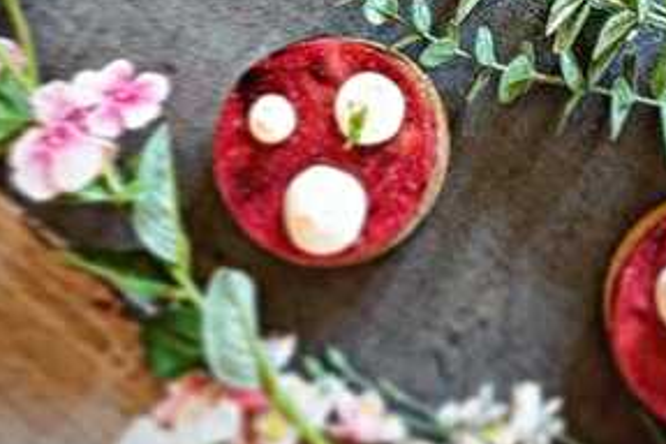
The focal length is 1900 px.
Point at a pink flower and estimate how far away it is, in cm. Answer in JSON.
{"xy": [56, 160], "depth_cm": 60.1}
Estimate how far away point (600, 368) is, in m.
0.59
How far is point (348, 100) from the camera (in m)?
0.59
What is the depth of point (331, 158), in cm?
59.3
